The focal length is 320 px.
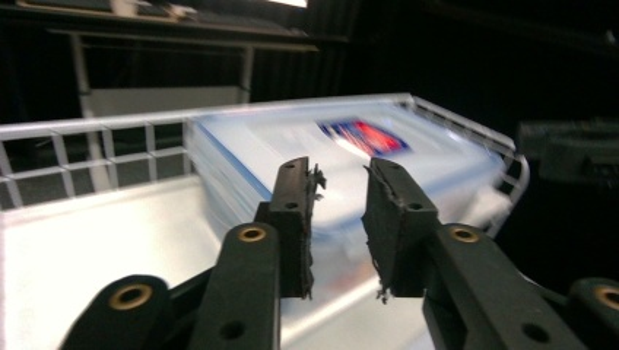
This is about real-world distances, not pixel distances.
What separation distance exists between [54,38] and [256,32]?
897 millimetres

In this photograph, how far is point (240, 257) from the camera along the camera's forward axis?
0.06 meters

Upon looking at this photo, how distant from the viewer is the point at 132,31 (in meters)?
0.93

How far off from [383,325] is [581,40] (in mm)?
1026

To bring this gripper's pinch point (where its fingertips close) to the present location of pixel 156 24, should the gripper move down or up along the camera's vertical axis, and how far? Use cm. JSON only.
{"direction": "up", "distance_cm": 46.5}

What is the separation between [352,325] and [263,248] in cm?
35.7

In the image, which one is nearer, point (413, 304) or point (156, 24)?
point (413, 304)

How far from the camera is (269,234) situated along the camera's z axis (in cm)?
7.1

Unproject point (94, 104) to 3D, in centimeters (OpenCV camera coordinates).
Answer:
(-96.9, -32.0, 141.4)

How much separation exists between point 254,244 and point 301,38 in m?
1.32

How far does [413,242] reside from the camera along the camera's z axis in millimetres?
77

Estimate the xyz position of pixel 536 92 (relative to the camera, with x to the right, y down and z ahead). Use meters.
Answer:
(0.717, -0.262, 0.993)

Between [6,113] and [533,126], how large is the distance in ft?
5.41

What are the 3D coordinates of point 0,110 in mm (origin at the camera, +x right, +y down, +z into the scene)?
(-1166, -246, 1190)

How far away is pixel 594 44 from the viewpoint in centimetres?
87.8

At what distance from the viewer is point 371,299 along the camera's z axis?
41.4 cm

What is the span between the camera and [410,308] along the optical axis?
414 millimetres

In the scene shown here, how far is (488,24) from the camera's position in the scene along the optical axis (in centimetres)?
104.1

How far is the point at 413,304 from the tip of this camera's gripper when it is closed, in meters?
0.38

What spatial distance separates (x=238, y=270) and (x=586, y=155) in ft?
0.74

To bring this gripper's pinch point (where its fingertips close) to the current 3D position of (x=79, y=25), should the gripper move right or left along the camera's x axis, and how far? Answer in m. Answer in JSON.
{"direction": "left", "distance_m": 0.628}

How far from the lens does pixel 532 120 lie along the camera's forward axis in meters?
1.01

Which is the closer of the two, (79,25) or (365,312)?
(365,312)

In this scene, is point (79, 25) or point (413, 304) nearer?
point (413, 304)

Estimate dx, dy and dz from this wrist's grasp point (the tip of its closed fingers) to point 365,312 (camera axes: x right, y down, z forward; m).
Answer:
(0.060, 0.170, 0.284)
